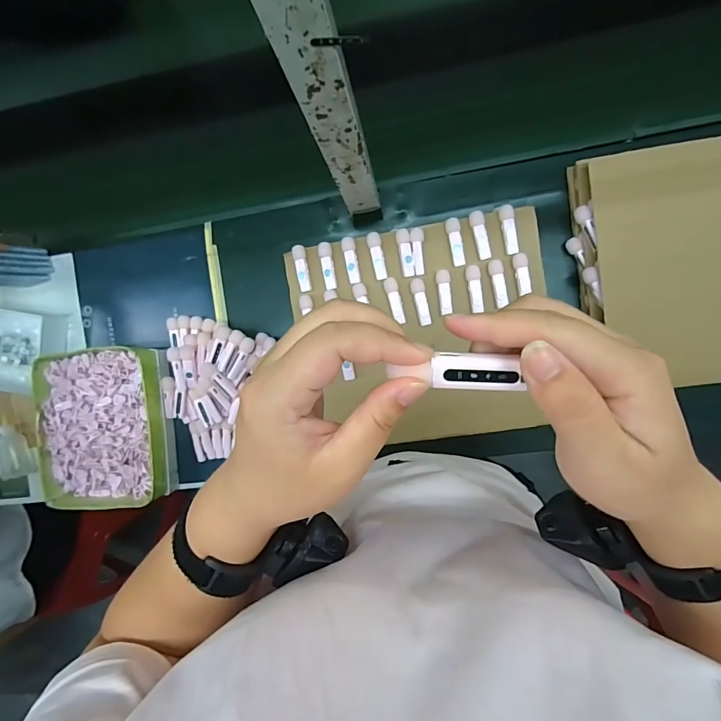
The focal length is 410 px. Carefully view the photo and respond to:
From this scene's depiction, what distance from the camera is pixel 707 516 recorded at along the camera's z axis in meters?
0.185

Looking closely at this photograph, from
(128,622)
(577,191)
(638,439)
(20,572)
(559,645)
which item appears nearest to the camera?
(638,439)

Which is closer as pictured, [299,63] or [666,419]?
[666,419]

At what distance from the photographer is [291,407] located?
165mm

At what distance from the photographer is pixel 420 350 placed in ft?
0.573

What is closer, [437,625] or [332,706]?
[332,706]

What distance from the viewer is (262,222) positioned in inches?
24.37

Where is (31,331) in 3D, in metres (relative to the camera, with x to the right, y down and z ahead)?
(-0.531, -0.047, 0.655)

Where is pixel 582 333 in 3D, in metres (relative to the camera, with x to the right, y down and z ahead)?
(0.091, -0.011, 0.166)

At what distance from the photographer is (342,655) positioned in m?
0.190

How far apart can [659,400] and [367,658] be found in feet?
0.561

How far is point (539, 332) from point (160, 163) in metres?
0.624

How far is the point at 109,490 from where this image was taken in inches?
24.92

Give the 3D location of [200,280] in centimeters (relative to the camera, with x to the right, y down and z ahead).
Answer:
(-24.9, -12.4, 63.1)

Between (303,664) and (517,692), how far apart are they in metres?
0.095

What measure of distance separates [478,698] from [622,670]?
0.066m

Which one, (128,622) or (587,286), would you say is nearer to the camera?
(128,622)

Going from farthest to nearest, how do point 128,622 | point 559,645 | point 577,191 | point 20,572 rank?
point 20,572, point 577,191, point 128,622, point 559,645

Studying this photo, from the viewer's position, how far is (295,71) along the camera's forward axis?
0.282m

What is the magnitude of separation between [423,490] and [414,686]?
6.28 inches

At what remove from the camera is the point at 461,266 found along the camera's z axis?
54.9cm

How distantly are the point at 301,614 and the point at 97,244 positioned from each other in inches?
26.25

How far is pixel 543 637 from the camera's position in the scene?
0.194 metres
